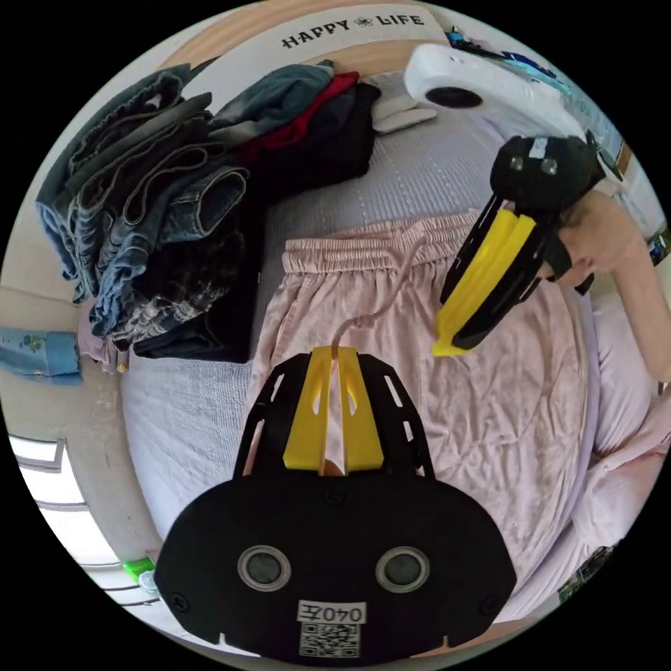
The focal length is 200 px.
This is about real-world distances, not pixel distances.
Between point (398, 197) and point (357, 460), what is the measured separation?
1.099 ft

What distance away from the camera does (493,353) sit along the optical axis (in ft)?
0.57

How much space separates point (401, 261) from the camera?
0.716ft

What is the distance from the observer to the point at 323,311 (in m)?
0.25

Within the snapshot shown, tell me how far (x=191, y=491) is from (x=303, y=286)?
2.301 feet

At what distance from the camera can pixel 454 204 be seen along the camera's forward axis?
0.21 m

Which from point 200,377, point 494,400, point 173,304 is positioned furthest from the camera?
point 200,377

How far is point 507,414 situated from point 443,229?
226 mm

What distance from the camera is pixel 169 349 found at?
0.999ft

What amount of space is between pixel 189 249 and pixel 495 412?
0.42 meters

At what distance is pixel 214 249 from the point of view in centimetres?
24.2

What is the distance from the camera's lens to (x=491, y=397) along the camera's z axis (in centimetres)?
17.2

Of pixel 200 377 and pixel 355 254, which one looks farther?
pixel 200 377

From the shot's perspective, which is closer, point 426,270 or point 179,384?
point 426,270

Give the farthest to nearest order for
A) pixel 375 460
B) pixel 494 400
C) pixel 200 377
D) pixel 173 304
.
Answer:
pixel 200 377, pixel 173 304, pixel 494 400, pixel 375 460

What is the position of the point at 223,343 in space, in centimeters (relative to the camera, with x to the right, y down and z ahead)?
(-18.3, 0.2, 28.2)

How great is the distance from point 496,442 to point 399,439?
19.7cm

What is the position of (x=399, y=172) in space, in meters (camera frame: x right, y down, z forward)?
(0.103, -0.287, 0.250)

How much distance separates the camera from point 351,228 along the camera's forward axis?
0.879 ft

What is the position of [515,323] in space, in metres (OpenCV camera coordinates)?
(0.192, -0.021, 0.161)

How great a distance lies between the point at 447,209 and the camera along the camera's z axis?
21.6 centimetres

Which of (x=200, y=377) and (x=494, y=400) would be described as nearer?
(x=494, y=400)

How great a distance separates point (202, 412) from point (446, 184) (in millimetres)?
657
